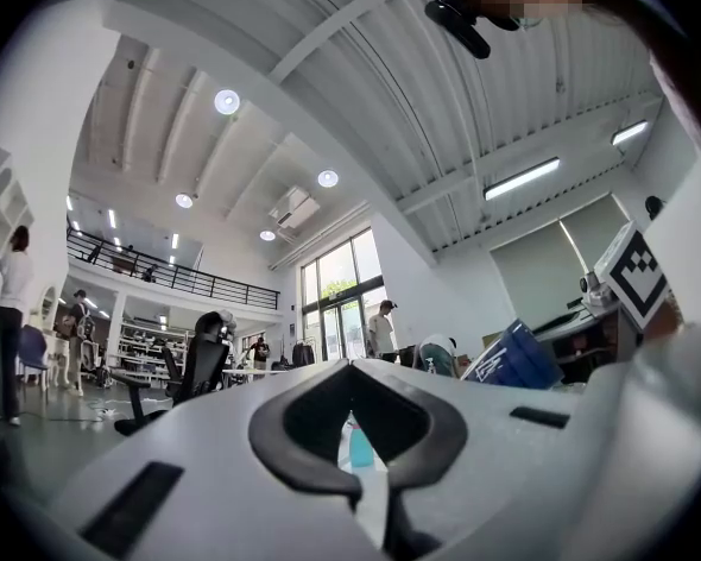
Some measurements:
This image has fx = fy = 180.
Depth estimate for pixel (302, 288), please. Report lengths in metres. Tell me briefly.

Roughly 6.86 m.

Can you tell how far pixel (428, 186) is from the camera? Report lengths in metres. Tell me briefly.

Somewhere near 2.01 m.

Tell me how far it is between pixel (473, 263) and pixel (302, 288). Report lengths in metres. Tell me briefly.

I get 5.73 m.

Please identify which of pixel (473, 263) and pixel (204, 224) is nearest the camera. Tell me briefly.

Pixel (473, 263) is nearer the lens.

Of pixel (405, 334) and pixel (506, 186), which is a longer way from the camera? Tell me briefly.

The farther one is pixel (405, 334).

